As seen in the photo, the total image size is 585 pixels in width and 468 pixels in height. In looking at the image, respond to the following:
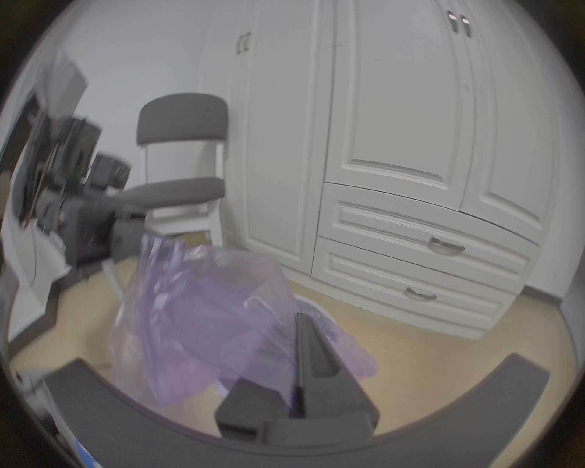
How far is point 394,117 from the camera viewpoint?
304 mm

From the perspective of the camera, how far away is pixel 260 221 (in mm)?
663

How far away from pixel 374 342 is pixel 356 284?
21.3 cm

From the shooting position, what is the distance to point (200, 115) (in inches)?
18.58

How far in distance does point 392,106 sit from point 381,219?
0.313 metres

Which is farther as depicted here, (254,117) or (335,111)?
(254,117)

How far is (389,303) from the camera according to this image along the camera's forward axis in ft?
1.577

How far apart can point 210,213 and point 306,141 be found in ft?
1.160

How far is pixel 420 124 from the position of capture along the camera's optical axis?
277mm

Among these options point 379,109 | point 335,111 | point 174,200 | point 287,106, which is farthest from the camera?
point 287,106

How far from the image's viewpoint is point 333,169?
1.443ft

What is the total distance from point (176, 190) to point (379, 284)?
64.2cm

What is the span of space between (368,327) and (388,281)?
0.184m

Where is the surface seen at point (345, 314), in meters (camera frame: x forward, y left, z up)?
(0.541, -0.203, -0.301)

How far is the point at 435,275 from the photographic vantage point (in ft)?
1.211

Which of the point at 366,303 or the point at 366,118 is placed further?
the point at 366,303

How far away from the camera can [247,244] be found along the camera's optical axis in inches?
30.15

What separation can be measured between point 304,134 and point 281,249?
1.450ft

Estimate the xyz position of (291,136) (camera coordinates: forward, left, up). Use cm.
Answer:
(46.6, 0.3, 32.1)

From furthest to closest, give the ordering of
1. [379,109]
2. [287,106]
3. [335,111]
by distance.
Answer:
[287,106], [335,111], [379,109]

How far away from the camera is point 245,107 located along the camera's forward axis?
0.507 m

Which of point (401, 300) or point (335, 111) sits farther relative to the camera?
point (401, 300)

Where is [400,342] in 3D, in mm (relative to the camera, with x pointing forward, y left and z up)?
(409, -371, -371)
